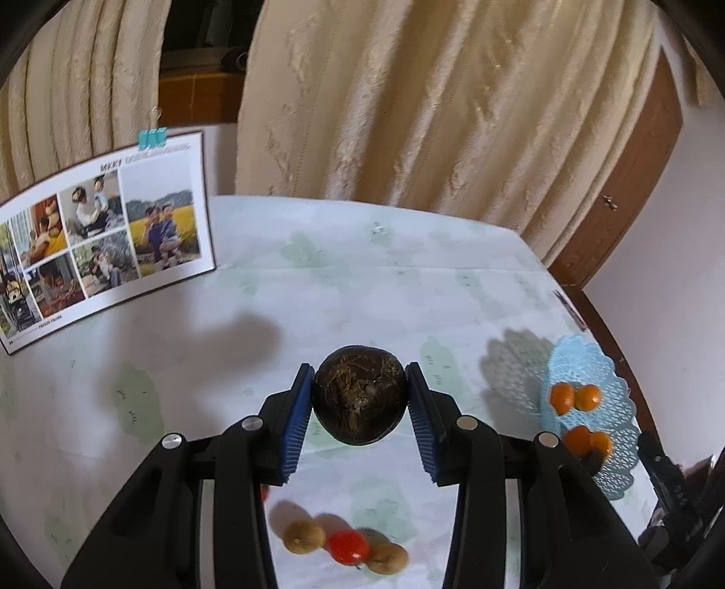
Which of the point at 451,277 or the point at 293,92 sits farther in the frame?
the point at 293,92

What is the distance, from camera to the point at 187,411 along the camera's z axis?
6.63 inches

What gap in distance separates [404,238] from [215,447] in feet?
1.200

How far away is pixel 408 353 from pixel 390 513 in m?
0.149

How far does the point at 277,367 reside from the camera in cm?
21.7

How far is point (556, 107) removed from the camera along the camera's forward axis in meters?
0.471

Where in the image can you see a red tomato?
[348,547]

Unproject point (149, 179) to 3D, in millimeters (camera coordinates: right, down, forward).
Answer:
(-181, -104, 173)

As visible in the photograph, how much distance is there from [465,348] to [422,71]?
494 millimetres

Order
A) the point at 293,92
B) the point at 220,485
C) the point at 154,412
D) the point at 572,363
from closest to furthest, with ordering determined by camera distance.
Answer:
1. the point at 220,485
2. the point at 154,412
3. the point at 572,363
4. the point at 293,92

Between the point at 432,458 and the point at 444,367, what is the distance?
20.5cm

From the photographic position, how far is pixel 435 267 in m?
0.367

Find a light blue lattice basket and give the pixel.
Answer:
[610, 394]

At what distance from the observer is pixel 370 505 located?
6.34 inches

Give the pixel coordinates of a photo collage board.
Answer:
[104,240]

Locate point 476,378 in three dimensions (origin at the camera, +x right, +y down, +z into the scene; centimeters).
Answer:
(12.1, 8.1, 26.4)

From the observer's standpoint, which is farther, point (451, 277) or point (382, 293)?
point (451, 277)

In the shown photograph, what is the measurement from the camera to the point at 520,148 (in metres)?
0.598

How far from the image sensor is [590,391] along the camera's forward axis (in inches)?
9.79

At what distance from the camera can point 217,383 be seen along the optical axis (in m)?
0.191
